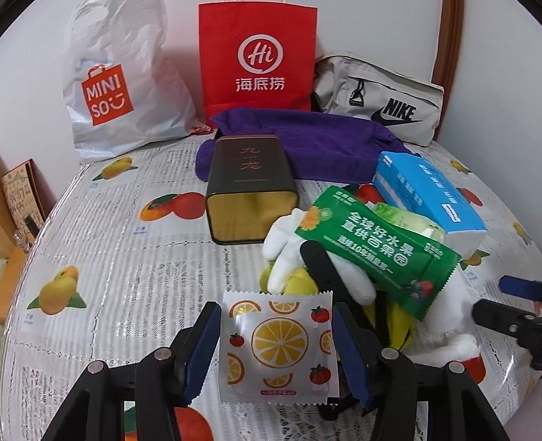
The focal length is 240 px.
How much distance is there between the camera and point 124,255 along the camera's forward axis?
213 millimetres

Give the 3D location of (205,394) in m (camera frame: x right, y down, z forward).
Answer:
(-0.045, 0.115, 0.126)

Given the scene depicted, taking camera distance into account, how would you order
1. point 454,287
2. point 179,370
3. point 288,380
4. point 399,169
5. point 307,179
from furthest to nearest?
point 307,179 > point 399,169 > point 454,287 > point 288,380 > point 179,370

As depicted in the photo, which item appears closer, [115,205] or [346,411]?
[346,411]

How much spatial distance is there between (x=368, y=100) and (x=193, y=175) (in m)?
0.39

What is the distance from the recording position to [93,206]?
0.27 metres

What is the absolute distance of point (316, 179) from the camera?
32.2 centimetres

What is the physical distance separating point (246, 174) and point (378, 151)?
0.32 m

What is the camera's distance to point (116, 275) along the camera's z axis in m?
0.19

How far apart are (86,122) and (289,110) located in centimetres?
39.3

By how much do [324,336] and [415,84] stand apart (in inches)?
23.83

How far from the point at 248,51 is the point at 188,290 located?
1.392 feet

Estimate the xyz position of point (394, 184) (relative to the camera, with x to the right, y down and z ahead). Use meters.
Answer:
(0.154, -0.048, 0.271)

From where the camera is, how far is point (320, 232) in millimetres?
183

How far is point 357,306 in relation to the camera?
151 mm

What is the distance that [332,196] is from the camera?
19.1 cm

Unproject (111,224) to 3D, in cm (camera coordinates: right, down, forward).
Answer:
(-19.5, -0.1, 24.7)

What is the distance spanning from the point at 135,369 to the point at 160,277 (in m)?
0.14

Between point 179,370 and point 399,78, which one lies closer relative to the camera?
point 179,370

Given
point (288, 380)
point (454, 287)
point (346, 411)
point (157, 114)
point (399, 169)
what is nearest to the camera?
point (288, 380)

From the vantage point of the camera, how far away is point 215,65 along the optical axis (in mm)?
380

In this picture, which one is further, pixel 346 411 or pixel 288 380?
pixel 346 411

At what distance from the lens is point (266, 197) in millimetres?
198
